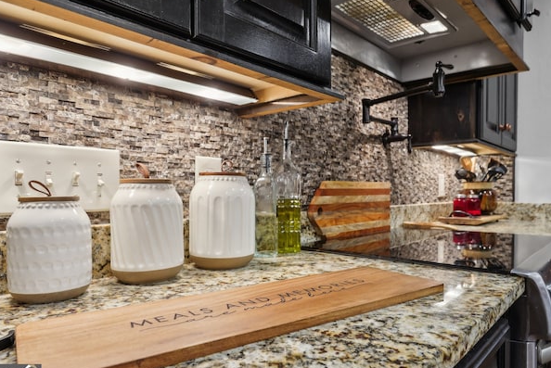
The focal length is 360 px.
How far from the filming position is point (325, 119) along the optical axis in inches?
57.3

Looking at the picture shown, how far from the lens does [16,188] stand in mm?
684

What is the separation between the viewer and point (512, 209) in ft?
8.43

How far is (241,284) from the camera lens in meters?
0.70

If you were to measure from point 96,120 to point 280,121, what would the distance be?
62cm

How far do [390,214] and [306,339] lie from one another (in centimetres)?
138

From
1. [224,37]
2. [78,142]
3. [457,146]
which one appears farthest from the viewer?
[457,146]

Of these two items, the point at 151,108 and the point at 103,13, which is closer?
the point at 103,13

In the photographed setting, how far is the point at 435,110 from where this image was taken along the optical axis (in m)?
1.98

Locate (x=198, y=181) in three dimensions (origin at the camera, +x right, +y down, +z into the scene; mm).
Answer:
(-176, -6, 842)

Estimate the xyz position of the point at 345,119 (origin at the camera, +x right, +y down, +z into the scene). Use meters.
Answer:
(0.30, -0.28, 1.57)

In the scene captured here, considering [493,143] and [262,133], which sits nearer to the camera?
[262,133]

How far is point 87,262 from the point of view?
2.06ft

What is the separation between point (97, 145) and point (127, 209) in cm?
21

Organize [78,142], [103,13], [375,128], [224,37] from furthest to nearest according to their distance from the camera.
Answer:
[375,128]
[78,142]
[224,37]
[103,13]

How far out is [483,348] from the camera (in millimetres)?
563

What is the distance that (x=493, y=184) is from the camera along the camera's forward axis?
261 centimetres

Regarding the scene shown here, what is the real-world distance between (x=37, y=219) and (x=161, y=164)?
1.22 feet

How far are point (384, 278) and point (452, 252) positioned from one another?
1.66 ft

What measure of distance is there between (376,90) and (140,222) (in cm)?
142

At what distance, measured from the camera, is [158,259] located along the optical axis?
2.29ft

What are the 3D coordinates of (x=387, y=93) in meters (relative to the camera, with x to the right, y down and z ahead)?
(0.57, -0.47, 1.86)

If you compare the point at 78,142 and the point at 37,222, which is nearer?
the point at 37,222
